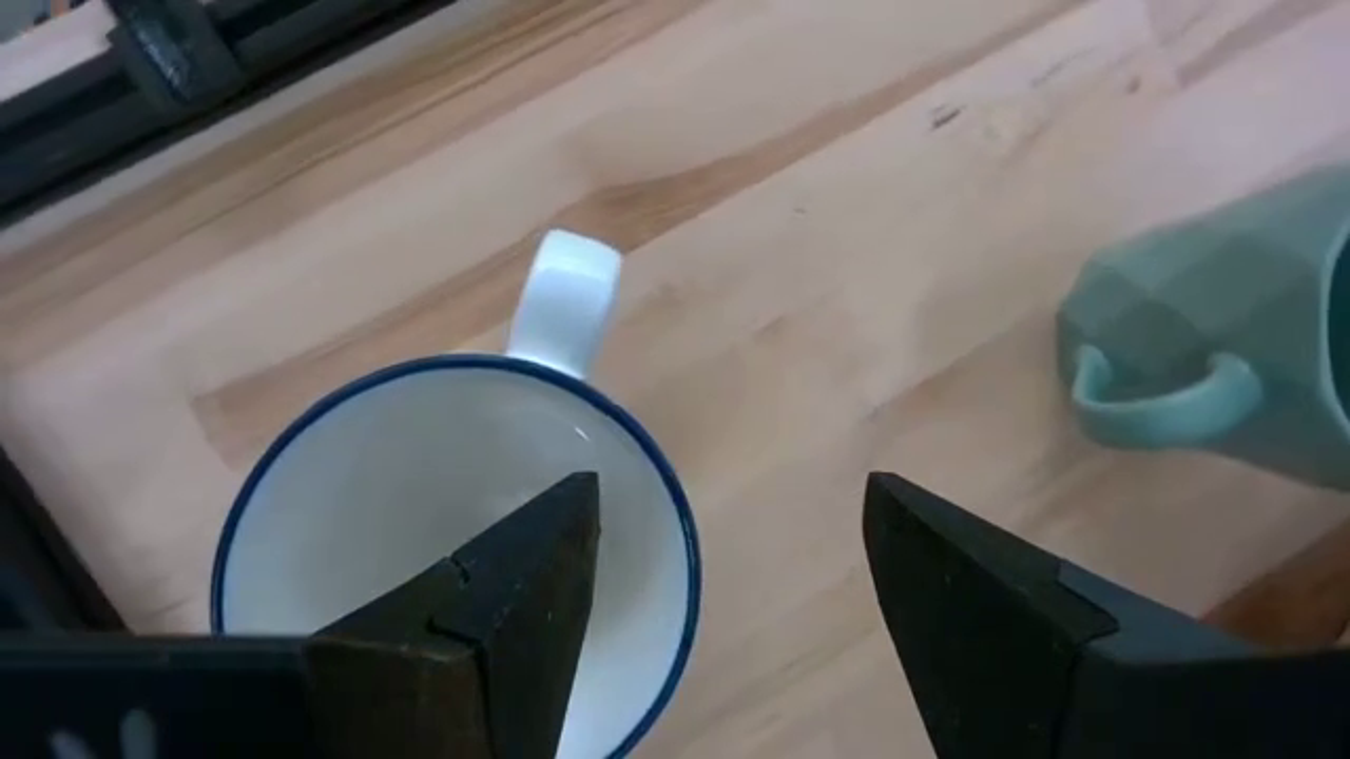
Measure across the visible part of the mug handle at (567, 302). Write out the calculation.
True size ≈ 1.7 cm
Endpoints: (523, 288), (609, 316)
Size in the image = sqrt((609 - 523)^2 + (316 - 288)^2) = 90 px
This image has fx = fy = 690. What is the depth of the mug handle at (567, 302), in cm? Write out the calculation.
Distance from the camera = focal length * true size / size in the image = 690 * 1.7 / 90 = 13.0 cm
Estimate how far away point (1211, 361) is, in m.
0.173
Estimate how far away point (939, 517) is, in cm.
8.7
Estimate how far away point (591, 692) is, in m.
0.124
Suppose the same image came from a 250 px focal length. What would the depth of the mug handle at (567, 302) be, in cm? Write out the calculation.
Distance from the camera = focal length * true size / size in the image = 250 * 1.7 / 90 = 4.7 cm
